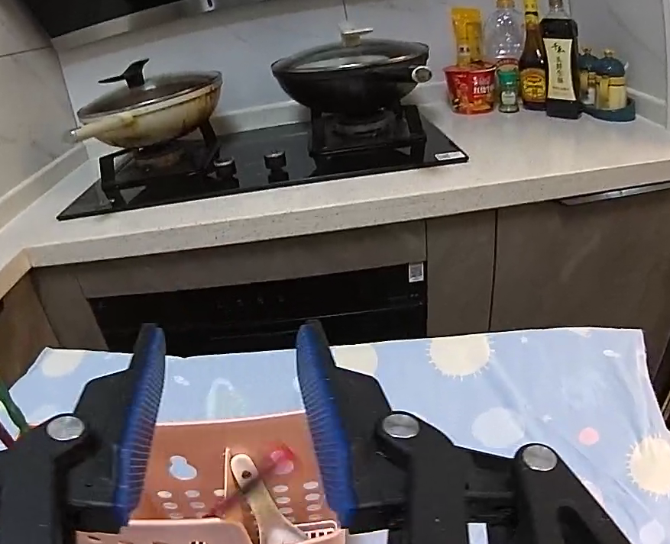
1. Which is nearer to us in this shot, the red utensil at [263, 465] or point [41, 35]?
The red utensil at [263, 465].
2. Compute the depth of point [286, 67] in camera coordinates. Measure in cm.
84.8 centimeters.
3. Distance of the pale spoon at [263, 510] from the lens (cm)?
The camera is 23.4 centimeters from the pale spoon at [263, 510].
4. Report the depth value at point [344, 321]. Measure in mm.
Its depth is about 814 millimeters.
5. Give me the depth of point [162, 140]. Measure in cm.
86.4 centimeters from the camera.
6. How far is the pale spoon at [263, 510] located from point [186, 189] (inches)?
roughly 27.0 inches
